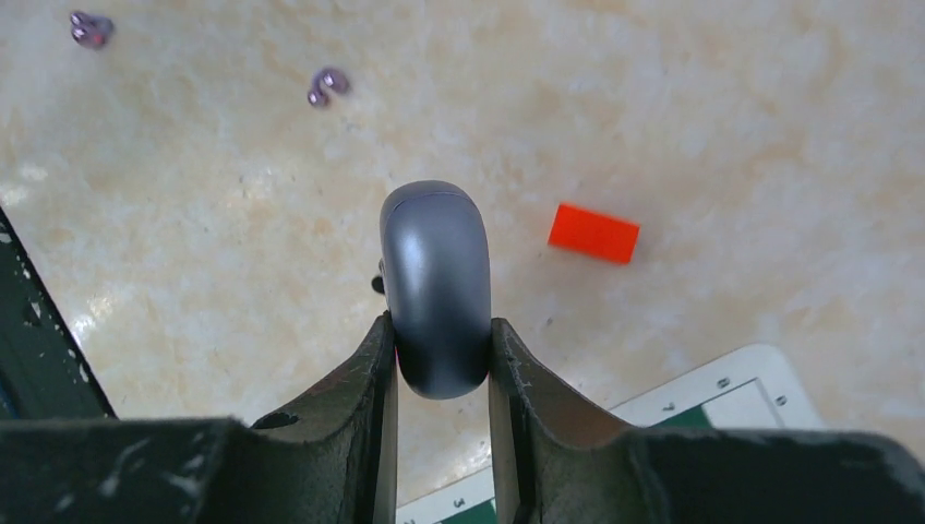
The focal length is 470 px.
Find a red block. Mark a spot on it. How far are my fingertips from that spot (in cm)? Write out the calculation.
Where the fingertips would meet: at (450, 330), depth ~ 14.9 cm
Red block: at (592, 234), depth ~ 28.4 cm
Ahead = object depth - fingertip depth = 28.4 - 14.9 = 13.5 cm
Right of the fingertips ~ 8.2 cm
Down from the fingertips ~ -3.9 cm
Distance = sqrt(ahead**2 + right**2 + down**2) = sqrt(13.5**2 + 8.2**2 + (-3.9)**2) = 16.3 cm
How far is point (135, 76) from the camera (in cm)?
35.6
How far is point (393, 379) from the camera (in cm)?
9.4
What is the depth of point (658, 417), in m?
0.298
